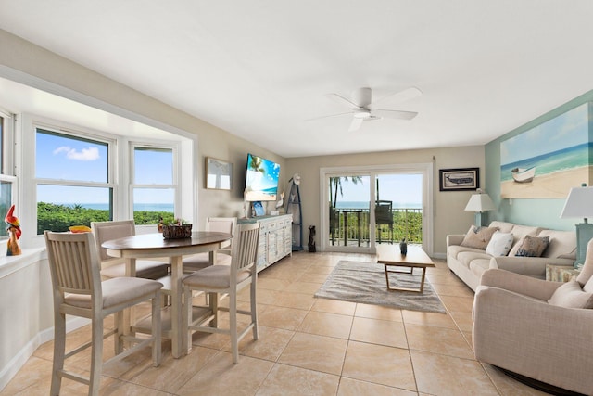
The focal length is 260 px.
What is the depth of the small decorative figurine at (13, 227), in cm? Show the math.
Edge pixels: (12, 204), (14, 256)
Real size ≈ 37.9 cm
Size in pixels = √((14 − 12)² + (256 − 204)²) = 52 px
Distance = focal length × real size ÷ size in pixels = 260 × 37.9 ÷ 52 = 189.5 cm
